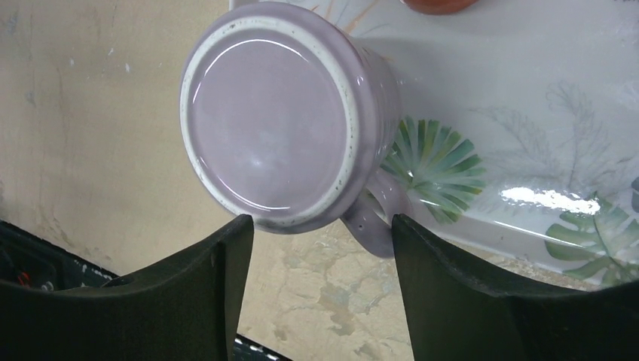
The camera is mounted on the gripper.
Input: Is the pointing axis of your fingers within 0.02 meters of the lilac mug? Answer yes or no.
Output: no
Input: Compute the distance along the gripper's forward axis from the finger tips to the lilac mug.
Output: 0.026 meters
Input: The leaf-print tray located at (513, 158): how far in front of the fingers, along the direction the hand points?
Output: 0.045 meters
Input: is it lined up with the leaf-print tray within 0.05 meters or not
Answer yes or no.
Output: no
